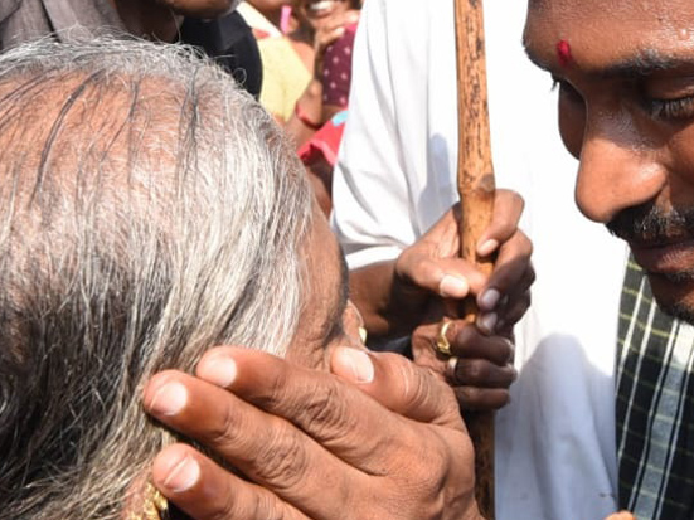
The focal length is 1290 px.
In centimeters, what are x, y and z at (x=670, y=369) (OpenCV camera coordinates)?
(62, 21, 248)

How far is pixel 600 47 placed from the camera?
177 centimetres

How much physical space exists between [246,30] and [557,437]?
4.63 ft

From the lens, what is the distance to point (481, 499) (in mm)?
2396

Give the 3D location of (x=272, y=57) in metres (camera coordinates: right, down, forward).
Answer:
(-0.40, -1.09, 6.92)

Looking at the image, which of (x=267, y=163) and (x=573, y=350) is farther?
(x=573, y=350)

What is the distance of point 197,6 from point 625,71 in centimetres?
116

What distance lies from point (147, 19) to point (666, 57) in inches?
54.3

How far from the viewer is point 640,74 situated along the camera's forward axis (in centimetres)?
174

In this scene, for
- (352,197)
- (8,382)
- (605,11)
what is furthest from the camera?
(352,197)

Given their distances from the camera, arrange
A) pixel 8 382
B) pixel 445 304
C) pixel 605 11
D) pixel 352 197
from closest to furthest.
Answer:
pixel 8 382, pixel 605 11, pixel 445 304, pixel 352 197

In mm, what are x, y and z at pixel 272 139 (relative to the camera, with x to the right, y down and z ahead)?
(-98, -160, 1717)

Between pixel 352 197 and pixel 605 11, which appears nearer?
pixel 605 11

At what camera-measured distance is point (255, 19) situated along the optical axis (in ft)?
26.1

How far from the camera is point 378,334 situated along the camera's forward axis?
277 cm

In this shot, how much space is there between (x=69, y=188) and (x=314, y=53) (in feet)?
19.1

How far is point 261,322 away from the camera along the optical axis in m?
1.60

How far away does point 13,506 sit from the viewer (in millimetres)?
1506

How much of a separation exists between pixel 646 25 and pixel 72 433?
2.97ft

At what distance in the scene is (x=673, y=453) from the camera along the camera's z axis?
249 centimetres

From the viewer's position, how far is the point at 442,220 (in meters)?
2.50

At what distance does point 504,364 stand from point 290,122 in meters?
4.00

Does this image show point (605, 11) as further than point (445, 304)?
No
